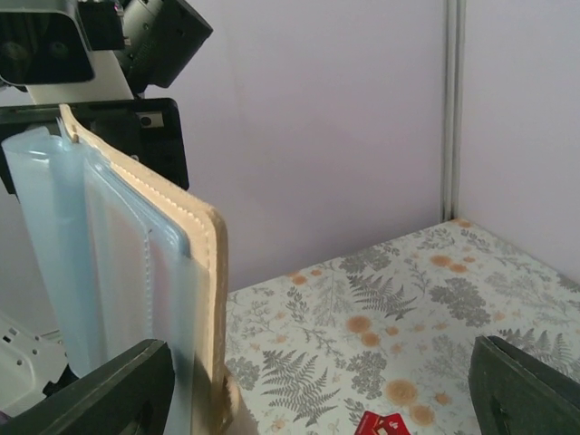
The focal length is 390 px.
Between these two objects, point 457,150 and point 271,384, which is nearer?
point 271,384

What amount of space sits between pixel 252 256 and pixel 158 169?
56.6 cm

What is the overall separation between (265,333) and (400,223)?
1.390 ft

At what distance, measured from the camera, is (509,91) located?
67.0cm

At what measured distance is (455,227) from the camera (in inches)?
33.89

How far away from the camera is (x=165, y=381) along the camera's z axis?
9.2cm

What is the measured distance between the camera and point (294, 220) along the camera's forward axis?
811mm

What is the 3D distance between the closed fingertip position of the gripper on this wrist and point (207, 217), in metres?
0.046

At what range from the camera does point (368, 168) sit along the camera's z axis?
81.7cm

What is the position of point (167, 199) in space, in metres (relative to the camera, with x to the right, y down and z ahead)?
(-0.027, -0.004, 0.087)

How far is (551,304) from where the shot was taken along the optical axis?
1.980 feet

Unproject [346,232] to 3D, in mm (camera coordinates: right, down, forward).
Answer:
(127, 34, 863)

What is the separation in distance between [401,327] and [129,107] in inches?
20.92

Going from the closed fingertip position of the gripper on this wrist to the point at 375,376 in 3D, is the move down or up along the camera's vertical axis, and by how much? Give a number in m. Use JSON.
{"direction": "down", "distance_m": 0.192}

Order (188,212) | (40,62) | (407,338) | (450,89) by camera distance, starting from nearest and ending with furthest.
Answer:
(188,212)
(40,62)
(407,338)
(450,89)

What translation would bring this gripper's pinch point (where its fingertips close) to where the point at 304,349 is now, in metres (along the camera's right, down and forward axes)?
(0.016, 0.174, 0.520)

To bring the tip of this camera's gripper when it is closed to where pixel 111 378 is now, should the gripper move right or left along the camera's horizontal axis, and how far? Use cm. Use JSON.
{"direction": "left", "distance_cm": 4.1}

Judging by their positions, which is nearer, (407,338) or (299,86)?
(407,338)

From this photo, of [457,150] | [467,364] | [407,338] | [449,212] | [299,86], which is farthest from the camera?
[449,212]

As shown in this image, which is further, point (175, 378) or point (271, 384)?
point (271, 384)

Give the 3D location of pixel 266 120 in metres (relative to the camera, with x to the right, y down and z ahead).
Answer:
(-0.041, -0.175, 0.715)

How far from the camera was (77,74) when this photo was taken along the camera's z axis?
0.210 metres

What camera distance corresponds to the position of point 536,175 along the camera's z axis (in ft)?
2.183

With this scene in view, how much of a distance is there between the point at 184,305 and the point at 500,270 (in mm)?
748

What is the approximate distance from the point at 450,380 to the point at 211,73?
1.955ft

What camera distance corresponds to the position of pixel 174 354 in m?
0.096

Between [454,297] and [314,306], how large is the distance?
24.8cm
